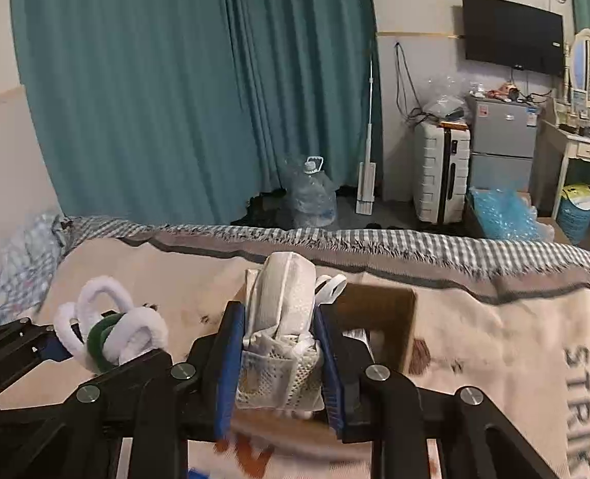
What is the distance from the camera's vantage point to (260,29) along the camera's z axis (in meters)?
1.793

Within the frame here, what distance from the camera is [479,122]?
137.9 cm

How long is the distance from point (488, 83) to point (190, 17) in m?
1.801

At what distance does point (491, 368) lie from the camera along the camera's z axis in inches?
13.40

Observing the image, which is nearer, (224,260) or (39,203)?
(224,260)

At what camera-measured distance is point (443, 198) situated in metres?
1.643

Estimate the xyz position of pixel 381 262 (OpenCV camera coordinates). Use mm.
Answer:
(152, 42, 544)

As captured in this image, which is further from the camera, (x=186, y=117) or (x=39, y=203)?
(x=186, y=117)

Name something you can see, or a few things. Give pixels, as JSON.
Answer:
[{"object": "white mesh pouch", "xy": [282, 337]}]

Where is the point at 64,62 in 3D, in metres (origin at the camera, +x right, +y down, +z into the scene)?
(-0.795, -0.611, 0.755)

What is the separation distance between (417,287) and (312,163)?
4.316 ft

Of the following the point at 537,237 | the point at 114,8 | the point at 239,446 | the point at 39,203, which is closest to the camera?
the point at 239,446

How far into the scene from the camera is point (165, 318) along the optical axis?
1.666ft

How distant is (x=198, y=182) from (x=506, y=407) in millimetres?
1625

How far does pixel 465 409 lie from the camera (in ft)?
0.218

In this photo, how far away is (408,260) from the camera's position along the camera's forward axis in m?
0.542

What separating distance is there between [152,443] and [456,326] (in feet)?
1.523

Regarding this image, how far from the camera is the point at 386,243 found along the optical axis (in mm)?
585
